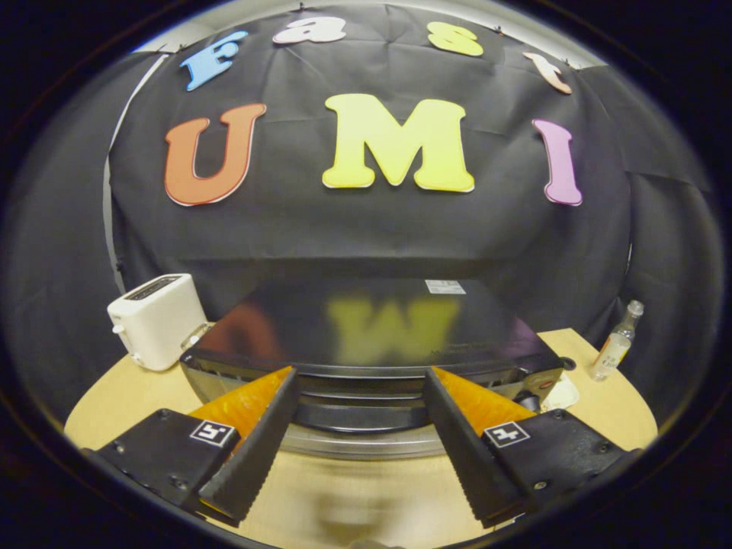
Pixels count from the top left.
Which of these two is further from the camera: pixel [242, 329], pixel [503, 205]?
pixel [503, 205]
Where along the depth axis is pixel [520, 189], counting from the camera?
approximately 46.8 cm
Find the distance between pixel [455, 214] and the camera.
approximately 49.0 cm
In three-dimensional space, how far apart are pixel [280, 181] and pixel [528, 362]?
approximately 53.0 cm
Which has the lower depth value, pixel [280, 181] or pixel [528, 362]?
pixel [528, 362]
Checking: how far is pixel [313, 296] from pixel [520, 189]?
approximately 53.9 cm
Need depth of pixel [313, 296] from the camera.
approximately 28.4 cm
